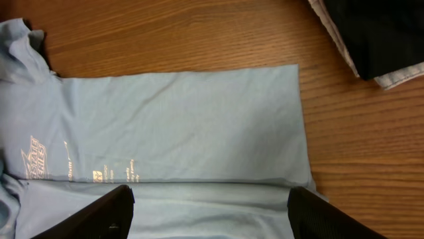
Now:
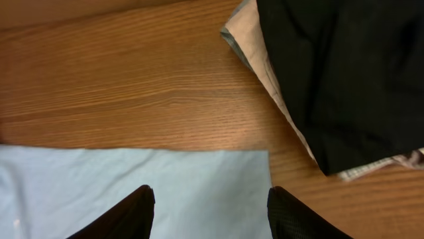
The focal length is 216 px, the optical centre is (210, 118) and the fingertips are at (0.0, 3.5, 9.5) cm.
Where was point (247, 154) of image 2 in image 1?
[274, 70]
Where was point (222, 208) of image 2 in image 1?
[248, 126]
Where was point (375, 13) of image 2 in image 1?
out of view
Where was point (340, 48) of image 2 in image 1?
out of view
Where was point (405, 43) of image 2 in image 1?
out of view
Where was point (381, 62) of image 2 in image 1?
out of view
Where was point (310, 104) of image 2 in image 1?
out of view
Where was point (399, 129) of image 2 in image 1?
out of view
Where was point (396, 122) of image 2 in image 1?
out of view
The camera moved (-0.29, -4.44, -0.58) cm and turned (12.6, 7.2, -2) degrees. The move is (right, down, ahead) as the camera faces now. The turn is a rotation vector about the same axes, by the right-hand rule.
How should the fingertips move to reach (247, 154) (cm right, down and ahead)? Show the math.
Match in image 1: (274, 70)
Lens distortion: small
With the camera's turn undone = (274, 70) rotated by (-12.6, -7.2, 2) degrees = (245, 121)
Disparity in y = 121 - 154 = -33 px
Pixels from centre = 121 - 118 = 3 px
Depth = (focal length · move down - pixels from centre · move ahead) / disparity = (216 · (-4.44) - 3 · (-0.58)) / (-33) = (-959.04 - (-1.74)) / (-33) = -957.3 / (-33) = 29.0 cm
Right of the camera = (x - centre x) · depth / focal length = (247 - 210) · 29.0 / 216 = 5.0 cm
Down from the camera = (y - centre y) · depth / focal length = (154 - 118) · 29.0 / 216 = 4.8 cm
Offset = (right, down, depth) - fingertips = (5.0, 4.8, 29.0) - (0.0, 3.5, 9.5) = (5.0, 1.3, 19.5) cm
If I closed now, would that point be between the fingertips? no
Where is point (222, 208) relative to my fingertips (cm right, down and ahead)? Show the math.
Match in image 1: (248, 126)
Lens distortion: small
With the camera's turn undone = (248, 126) rotated by (-12.6, -7.2, 2) degrees = (220, 175)
Disparity in y = 175 - 208 = -33 px
Pixels from centre = 175 - 118 = 57 px
Depth = (focal length · move down - pixels from centre · move ahead) / disparity = (216 · (-4.44) - 57 · (-0.58)) / (-33) = (-959.04 - (-33.06)) / (-33) = -925.98 / (-33) = 28.1 cm
Right of the camera = (x - centre x) · depth / focal length = (222 - 210) · 28.1 / 216 = 1.6 cm
Down from the camera = (y - centre y) · depth / focal length = (208 - 118) · 28.1 / 216 = 11.7 cm
Offset = (right, down, depth) - fingertips = (1.6, 11.7, 28.1) - (0.0, 3.5, 9.5) = (1.6, 8.2, 18.6) cm
If I closed now, would that point be between the fingertips? no
